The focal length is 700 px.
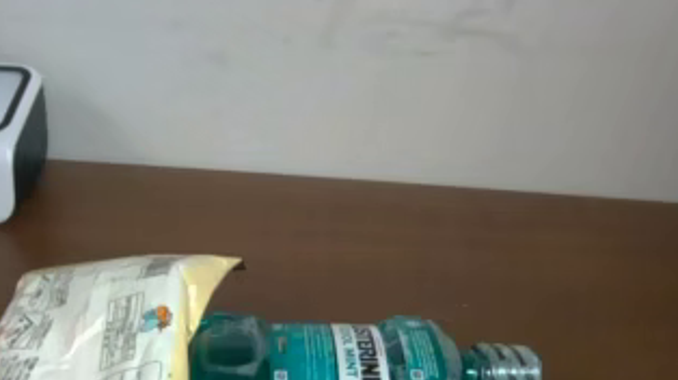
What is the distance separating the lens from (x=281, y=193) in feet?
1.958

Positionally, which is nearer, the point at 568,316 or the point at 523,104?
the point at 568,316

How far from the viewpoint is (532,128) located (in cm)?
62.2

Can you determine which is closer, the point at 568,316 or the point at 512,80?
the point at 568,316

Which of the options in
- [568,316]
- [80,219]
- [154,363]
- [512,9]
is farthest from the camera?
[512,9]

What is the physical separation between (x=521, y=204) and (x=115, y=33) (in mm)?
371

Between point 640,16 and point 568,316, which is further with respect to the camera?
point 640,16

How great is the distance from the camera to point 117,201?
21.76 inches

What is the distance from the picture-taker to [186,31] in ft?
1.913

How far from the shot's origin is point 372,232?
544mm

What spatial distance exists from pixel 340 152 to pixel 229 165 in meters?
0.099

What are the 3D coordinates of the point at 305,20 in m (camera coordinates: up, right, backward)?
(0.136, -0.028, -0.581)

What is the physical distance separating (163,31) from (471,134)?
276 millimetres

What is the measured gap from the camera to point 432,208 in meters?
0.595

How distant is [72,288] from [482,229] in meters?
0.327

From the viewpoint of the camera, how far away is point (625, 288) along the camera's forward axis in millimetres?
501

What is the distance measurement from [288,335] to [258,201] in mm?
239

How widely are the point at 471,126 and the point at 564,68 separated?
8.6cm

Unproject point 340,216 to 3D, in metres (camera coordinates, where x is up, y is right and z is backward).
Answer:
(-0.022, 0.000, -0.563)

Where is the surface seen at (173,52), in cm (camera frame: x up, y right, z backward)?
(11.4, -13.9, -58.9)

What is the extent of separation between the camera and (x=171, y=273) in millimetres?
347

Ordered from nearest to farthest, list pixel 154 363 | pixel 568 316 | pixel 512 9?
pixel 154 363 → pixel 568 316 → pixel 512 9

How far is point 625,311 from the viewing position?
47.1 centimetres
